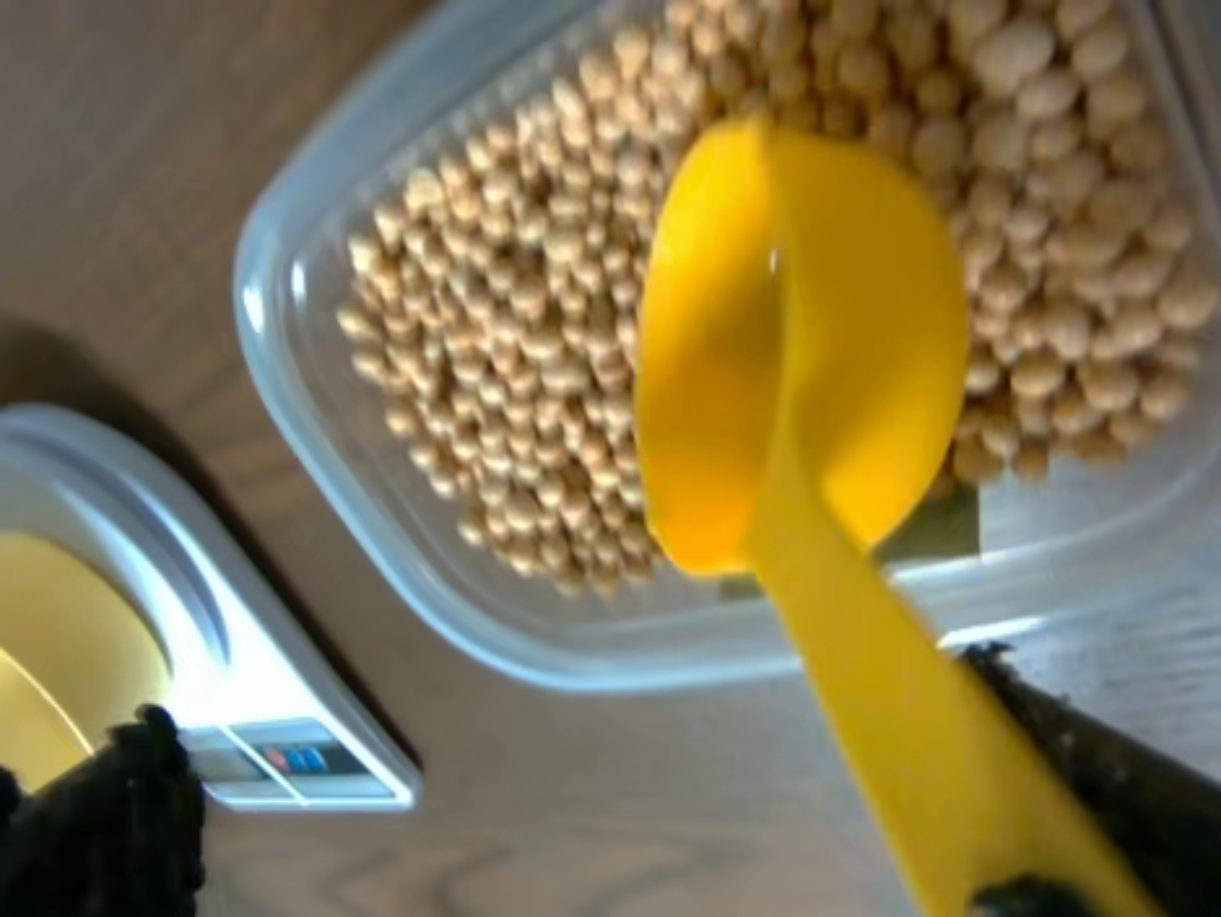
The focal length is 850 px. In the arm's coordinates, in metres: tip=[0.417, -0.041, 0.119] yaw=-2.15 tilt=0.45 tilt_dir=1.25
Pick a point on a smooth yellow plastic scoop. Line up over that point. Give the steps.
Smooth yellow plastic scoop: pixel (817, 276)
Where the gripper would land: (782, 354)
Gap right in the picture ≈ 0.014 m
Gap up in the picture ≈ 0.044 m
Picture right, in the arm's axes = (cos(yaw), sin(yaw)) = (cos(-2.15), sin(-2.15)) = (-0.547, -0.837)
Picture up, in the arm's axes = (-sin(yaw), cos(yaw)) = (0.837, -0.547)
Move = gap right × picture right + gap up × picture up = 0.014 × (-0.547, -0.837) + 0.044 × (0.837, -0.547) = (0.029, -0.036) m
Goal = tip + move = (0.417, -0.041) + (0.029, -0.036) = (0.446, -0.077) m
Length of the move = √(0.029² + (-0.036)²) = 0.046 m
Already lined up (within 0.02 m)? 0.046 ≥ 0.02, so no
